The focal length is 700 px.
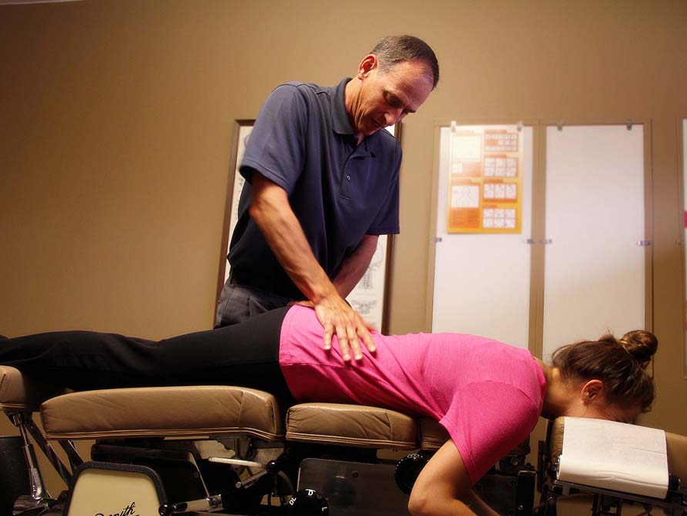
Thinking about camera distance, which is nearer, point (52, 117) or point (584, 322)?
point (584, 322)

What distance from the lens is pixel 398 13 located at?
263cm

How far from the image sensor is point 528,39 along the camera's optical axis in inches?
98.7

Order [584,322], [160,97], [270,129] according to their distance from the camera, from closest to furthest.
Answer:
[270,129]
[584,322]
[160,97]

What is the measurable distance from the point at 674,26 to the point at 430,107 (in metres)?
0.88

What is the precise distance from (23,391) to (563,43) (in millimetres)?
2058

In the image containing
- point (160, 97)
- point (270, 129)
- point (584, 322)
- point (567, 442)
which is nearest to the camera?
point (567, 442)

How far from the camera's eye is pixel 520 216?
2353 mm

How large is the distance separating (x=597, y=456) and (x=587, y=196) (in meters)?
1.35

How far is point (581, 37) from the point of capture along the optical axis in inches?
97.6

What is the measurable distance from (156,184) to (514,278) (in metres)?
1.37

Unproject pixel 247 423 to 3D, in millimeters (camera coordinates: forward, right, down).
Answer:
(1256, -171, 295)

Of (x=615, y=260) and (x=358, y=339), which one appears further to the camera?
(x=615, y=260)

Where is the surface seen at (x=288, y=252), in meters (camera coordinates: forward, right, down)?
(1.46, -0.11, -0.01)

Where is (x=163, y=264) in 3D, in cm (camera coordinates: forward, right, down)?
(259, -66, 3)

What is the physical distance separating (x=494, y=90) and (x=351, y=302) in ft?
2.98

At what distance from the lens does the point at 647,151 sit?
2.33m

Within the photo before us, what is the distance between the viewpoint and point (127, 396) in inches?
51.8

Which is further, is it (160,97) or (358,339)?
(160,97)

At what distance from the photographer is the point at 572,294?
2280 mm

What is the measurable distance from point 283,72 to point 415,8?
1.79ft

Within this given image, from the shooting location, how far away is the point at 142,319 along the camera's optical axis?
2.56m

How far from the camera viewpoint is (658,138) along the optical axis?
234 cm
